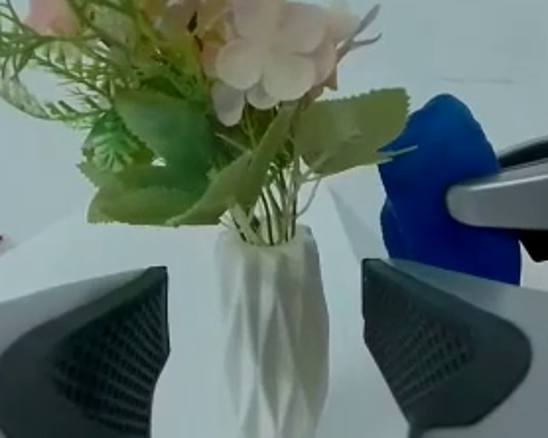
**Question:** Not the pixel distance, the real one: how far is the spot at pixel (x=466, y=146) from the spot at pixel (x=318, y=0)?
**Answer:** 29.8 in

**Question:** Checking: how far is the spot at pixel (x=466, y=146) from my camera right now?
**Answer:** 6.5 in

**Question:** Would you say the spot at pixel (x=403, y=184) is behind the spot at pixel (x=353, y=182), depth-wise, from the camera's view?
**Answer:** No

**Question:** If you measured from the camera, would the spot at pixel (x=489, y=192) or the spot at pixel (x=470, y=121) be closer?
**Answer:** The spot at pixel (x=489, y=192)

